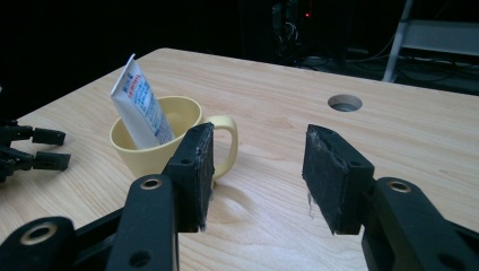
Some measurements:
Quick one: depth of the white toothpaste tube in centimeters?
Answer: Approx. 18.5 centimeters.
What size is the white toothpaste tube along its longest edge in centimeters?
Answer: Approx. 6.0 centimeters.
Range to the yellow mug in centimeters?
Answer: Approx. 20.4 centimeters.
Measure the yellow mug at pixel (145, 160) to the white toothpaste tube at pixel (144, 117), straight line. I need it in centimeters.
Answer: Approx. 4.0 centimeters.
